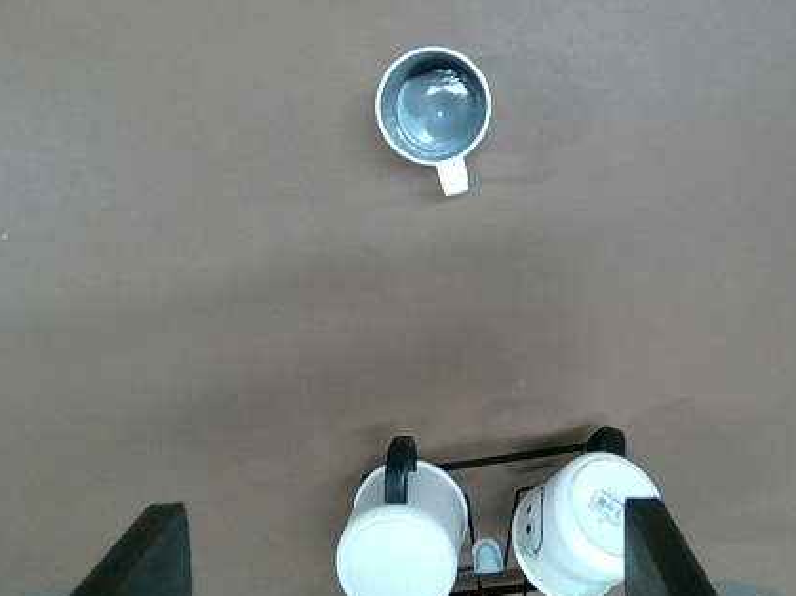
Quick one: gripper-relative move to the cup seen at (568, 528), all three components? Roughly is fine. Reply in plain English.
To get to the cup seen at (568, 528): 4 inches right, 7 inches down and 13 inches forward.
